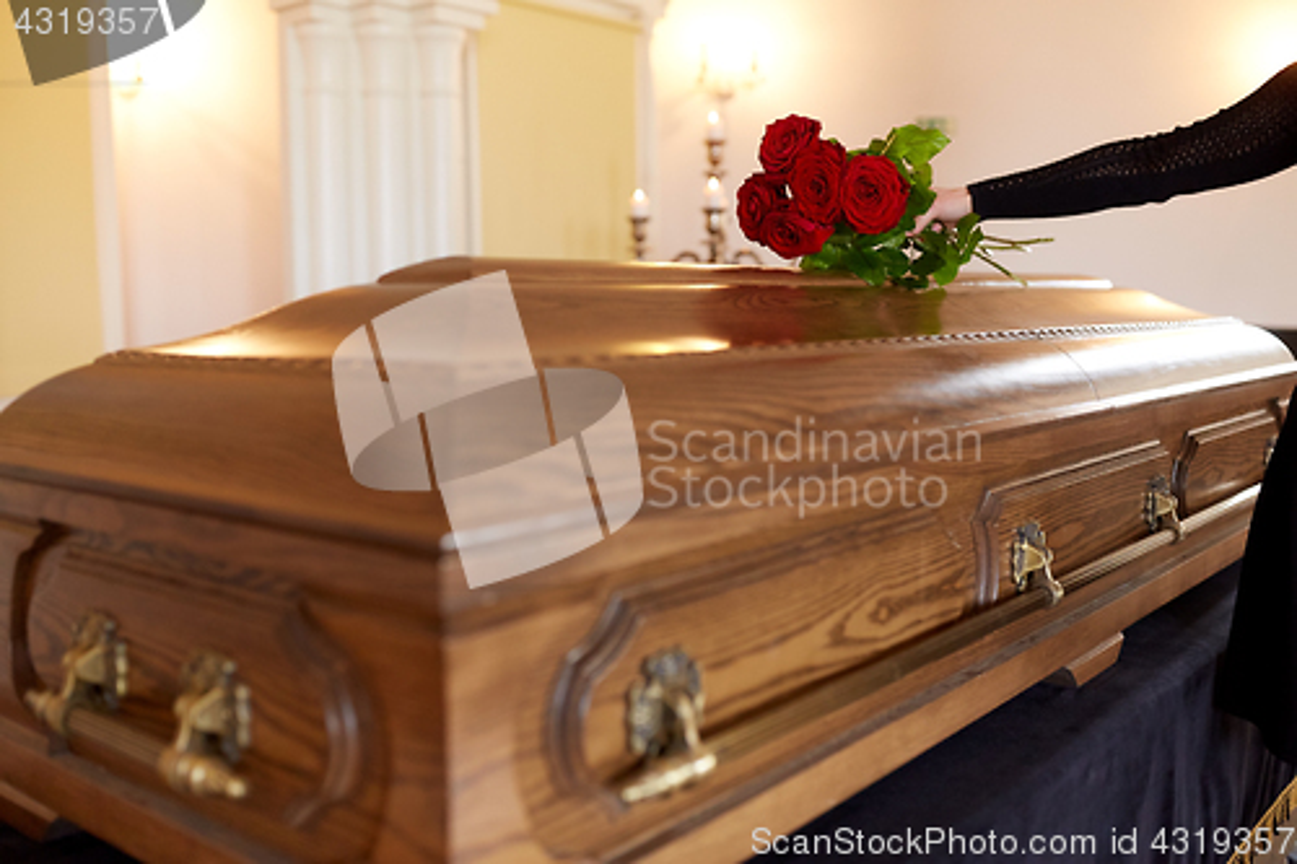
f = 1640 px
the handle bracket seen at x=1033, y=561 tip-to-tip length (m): 0.1
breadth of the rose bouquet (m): 0.2
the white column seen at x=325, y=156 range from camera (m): 4.8
